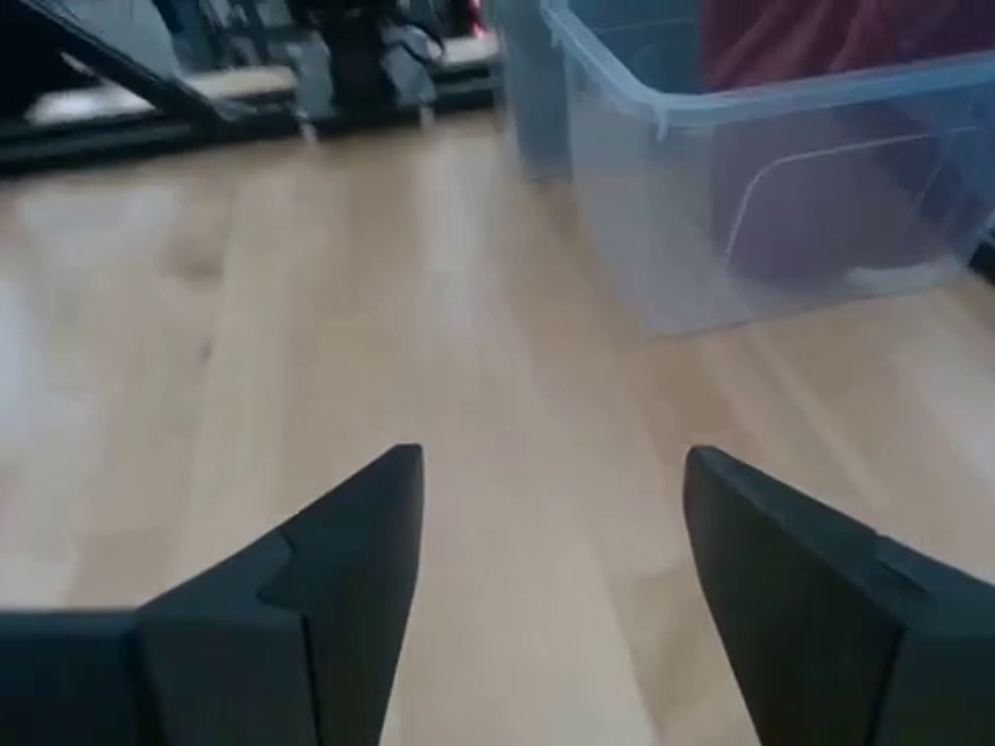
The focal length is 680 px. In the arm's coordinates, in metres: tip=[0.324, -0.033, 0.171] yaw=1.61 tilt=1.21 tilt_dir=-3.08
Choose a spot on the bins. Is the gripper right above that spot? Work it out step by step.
Bins: pixel (685, 218)
Where the gripper would land: below the picture
Offset right in the picture: about 0.078 m
Offset up in the picture: about 0.229 m
Picture right, in the arm's axes = (cos(yaw), sin(yaw)) = (cos(1.61), sin(1.61)) = (-0.039, 0.999)
Picture up, in the arm's axes = (-sin(yaw), cos(yaw)) = (-0.999, -0.039)
Move = offset right * picture right + offset up * picture up = 0.078 * (-0.039, 0.999) + 0.229 * (-0.999, -0.039) = (-0.232, 0.069) m
Goal = tip + move = (0.324, -0.033) + (-0.232, 0.069) = (0.092, 0.036) m
Distance to move = sqrt((-0.232)^2 + 0.069^2) = 0.242 m
Lined up (within 0.02 m)? 0.242 >= 0.02, so no
